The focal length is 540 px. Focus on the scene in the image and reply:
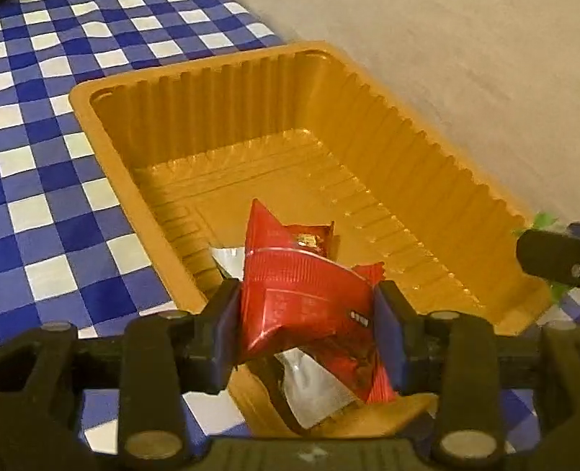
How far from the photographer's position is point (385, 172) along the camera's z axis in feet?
1.254

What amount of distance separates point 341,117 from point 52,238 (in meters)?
0.229

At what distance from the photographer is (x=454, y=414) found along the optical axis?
70 mm

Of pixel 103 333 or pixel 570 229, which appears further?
pixel 103 333

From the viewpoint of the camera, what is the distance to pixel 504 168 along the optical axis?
14.84 inches

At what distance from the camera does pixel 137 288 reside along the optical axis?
30.6 cm

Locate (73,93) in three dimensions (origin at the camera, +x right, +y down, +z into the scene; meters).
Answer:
(-0.139, -0.086, 0.314)

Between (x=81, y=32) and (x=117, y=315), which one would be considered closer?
(x=117, y=315)

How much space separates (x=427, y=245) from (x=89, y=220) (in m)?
0.228

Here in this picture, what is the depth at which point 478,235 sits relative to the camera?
33.3 cm

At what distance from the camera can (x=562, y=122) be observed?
12.72 inches

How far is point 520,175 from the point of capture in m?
0.367

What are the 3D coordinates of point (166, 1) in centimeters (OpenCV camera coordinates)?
(-14.2, -25.9, 55.3)

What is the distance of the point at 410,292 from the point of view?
339 mm

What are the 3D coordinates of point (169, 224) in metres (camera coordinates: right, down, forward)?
(-0.078, -0.006, 0.344)

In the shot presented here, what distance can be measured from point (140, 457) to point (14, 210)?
312 mm

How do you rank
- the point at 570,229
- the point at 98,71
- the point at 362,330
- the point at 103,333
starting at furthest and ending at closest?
the point at 98,71 > the point at 103,333 > the point at 570,229 > the point at 362,330

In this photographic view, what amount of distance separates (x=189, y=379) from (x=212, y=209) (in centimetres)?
26.2

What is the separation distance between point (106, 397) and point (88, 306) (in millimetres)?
58

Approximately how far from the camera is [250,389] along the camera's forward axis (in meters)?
0.209

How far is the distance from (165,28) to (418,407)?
1.477ft

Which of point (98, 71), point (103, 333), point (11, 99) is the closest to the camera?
point (103, 333)

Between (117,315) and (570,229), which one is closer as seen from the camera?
(570,229)
